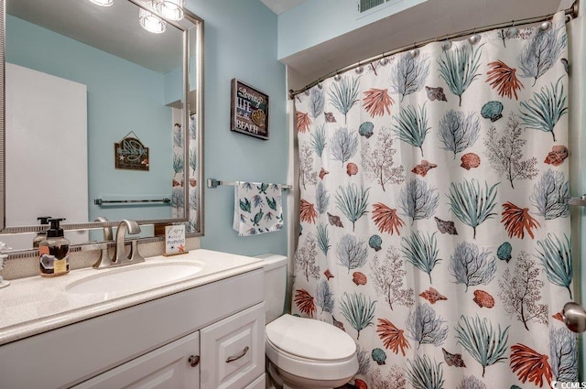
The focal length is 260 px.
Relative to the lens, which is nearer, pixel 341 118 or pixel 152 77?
pixel 152 77

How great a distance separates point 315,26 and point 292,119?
62cm

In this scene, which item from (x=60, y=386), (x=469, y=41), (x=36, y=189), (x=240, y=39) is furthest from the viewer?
(x=240, y=39)

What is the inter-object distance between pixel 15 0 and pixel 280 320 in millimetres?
1756

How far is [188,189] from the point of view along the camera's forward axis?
1326 mm

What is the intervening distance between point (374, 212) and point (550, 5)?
1.37 meters

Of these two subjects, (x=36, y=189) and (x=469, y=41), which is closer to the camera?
(x=36, y=189)

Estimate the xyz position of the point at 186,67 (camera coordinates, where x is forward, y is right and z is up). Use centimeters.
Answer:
(133, -54, 64)

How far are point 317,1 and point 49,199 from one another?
1811 millimetres

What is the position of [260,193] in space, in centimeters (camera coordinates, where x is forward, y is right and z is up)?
(168, -21, 1)

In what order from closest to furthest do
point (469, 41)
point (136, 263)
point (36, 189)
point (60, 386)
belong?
1. point (60, 386)
2. point (36, 189)
3. point (136, 263)
4. point (469, 41)

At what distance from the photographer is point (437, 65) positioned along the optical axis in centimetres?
134

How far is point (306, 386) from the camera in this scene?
1261 millimetres

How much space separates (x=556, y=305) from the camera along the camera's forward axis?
109 centimetres

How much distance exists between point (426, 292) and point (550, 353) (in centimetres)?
49

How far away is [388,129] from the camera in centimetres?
149

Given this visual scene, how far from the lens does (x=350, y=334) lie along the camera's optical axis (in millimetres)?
1600

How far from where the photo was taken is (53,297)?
2.22 ft

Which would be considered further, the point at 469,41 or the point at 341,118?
the point at 341,118

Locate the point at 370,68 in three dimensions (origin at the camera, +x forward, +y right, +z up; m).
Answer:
(1.55, 0.45, 0.74)

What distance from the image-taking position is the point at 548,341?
1104 mm

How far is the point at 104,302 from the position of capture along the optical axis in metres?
0.63

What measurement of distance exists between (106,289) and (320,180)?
1.28m
